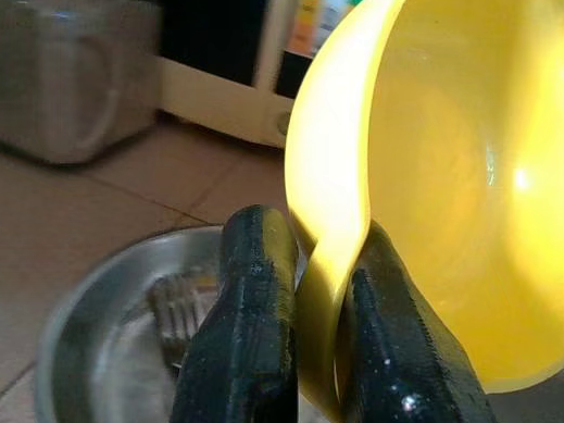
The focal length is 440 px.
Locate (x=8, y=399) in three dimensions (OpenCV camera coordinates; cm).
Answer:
(-10.9, 7.5, 17.2)

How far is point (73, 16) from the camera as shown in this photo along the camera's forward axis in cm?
24.5

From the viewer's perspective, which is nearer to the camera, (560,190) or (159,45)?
(560,190)

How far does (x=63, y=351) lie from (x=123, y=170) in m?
0.170

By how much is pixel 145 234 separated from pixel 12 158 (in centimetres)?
11.9

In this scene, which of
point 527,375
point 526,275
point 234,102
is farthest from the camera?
point 234,102

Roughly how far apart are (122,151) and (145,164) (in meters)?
0.023

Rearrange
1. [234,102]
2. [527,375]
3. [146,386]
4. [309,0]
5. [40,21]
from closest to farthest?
[527,375] → [146,386] → [40,21] → [309,0] → [234,102]

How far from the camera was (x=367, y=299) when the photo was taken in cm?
6.6

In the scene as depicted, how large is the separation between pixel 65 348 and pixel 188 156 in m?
0.206

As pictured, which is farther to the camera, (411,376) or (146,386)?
(146,386)

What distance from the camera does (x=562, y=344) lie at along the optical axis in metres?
0.136

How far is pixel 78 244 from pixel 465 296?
20.7cm

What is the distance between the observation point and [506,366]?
0.129 metres

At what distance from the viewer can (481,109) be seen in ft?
0.546

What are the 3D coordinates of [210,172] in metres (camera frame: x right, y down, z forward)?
(-0.057, -0.031, 0.350)

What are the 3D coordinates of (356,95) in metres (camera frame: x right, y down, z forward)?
(0.013, -0.020, 0.076)

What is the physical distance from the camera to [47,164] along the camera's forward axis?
0.307 meters

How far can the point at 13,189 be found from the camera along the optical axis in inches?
10.95

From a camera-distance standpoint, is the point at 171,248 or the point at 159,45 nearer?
the point at 171,248

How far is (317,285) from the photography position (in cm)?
7.6

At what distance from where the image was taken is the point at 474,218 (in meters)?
0.168
